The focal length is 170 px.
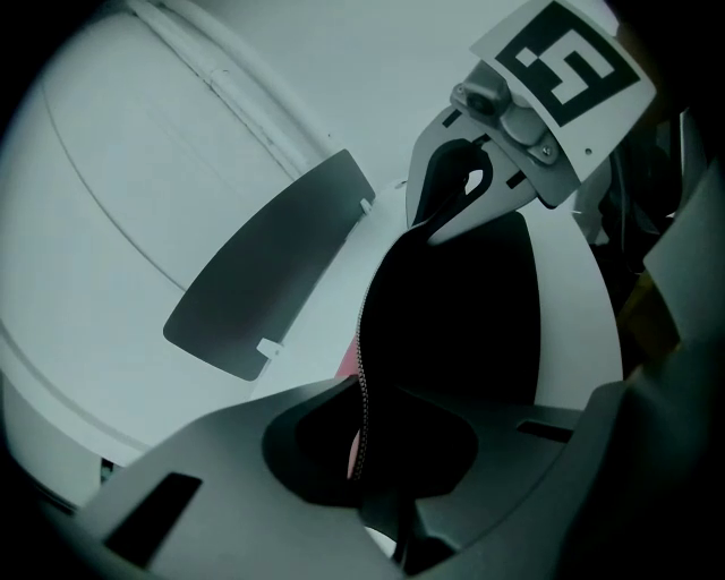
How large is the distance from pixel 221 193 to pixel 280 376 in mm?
546

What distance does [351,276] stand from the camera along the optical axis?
43.9cm

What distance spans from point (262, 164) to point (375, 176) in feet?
1.745

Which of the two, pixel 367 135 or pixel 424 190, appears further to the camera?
pixel 367 135

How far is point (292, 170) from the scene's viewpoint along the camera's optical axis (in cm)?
51.3

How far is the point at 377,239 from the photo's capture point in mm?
492

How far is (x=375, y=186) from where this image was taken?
799mm

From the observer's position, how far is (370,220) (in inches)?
23.93

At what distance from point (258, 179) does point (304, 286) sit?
415 millimetres

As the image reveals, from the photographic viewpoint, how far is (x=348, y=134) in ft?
2.048

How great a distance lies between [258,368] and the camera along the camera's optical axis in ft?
1.176

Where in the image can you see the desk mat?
[453,329]

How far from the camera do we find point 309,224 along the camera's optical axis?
470mm

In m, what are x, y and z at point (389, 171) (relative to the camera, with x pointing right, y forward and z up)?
(0.131, 0.733, 0.600)

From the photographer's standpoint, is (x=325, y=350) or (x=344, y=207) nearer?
(x=325, y=350)

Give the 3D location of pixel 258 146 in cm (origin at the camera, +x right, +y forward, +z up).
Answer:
(-37.5, 44.7, 53.1)

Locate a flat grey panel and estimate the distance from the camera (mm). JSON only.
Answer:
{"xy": [273, 265], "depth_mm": 395}

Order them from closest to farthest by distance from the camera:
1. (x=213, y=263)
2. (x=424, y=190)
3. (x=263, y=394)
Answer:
1. (x=424, y=190)
2. (x=213, y=263)
3. (x=263, y=394)

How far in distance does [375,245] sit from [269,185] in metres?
0.438
